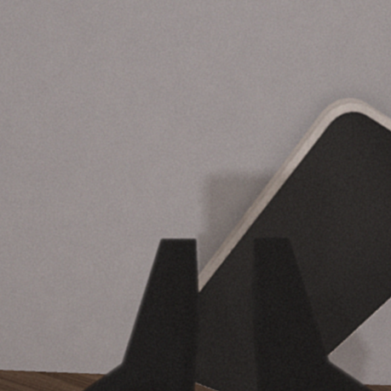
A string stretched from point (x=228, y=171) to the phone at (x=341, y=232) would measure 46 mm.
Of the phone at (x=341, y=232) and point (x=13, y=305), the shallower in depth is the phone at (x=341, y=232).
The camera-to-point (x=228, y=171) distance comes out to 158 mm.
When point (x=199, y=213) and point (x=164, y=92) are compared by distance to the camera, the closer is point (x=164, y=92).
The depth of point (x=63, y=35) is 138 mm.
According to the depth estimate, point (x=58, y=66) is 143 mm from the camera.
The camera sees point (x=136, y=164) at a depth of 160 mm.
